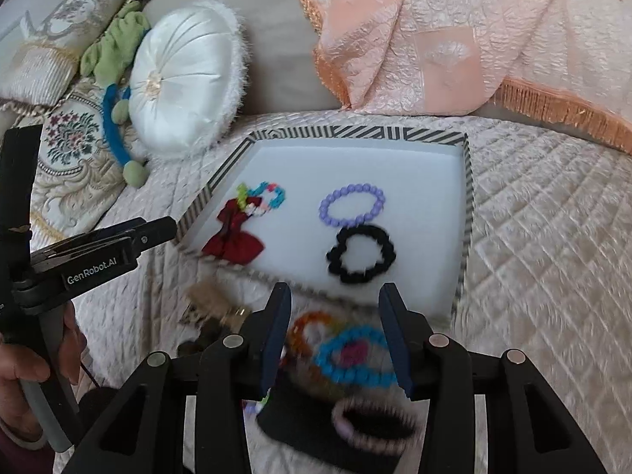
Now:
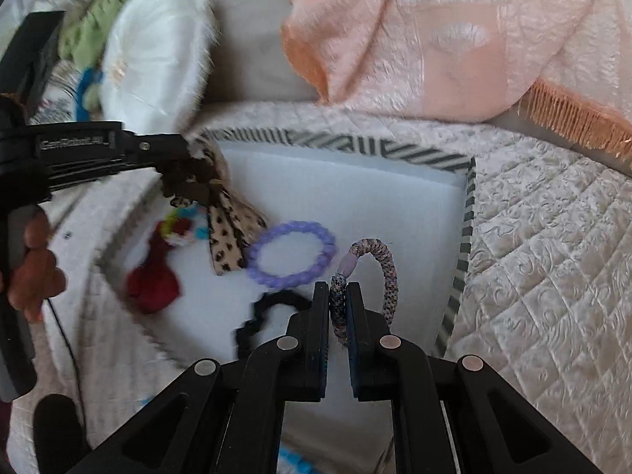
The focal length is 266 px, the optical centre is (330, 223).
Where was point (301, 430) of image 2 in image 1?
hidden
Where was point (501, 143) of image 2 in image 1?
[484, 127]
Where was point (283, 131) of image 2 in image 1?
[329, 127]
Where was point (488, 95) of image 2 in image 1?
[471, 93]
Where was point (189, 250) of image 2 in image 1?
[265, 215]
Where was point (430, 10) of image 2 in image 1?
[426, 35]
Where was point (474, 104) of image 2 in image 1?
[462, 101]
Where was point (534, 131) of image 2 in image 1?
[508, 116]
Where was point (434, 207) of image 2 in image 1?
[444, 168]
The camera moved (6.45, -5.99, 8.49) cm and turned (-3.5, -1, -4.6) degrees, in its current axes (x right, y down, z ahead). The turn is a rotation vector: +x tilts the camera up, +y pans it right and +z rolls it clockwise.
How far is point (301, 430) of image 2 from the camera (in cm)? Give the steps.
In image 1: hidden, so can't triangulate
Depth ≈ 12.9 cm
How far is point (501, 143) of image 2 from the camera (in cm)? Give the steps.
In image 1: (484, 127)
Lens distortion: too large to triangulate
Depth ≈ 24.5 cm
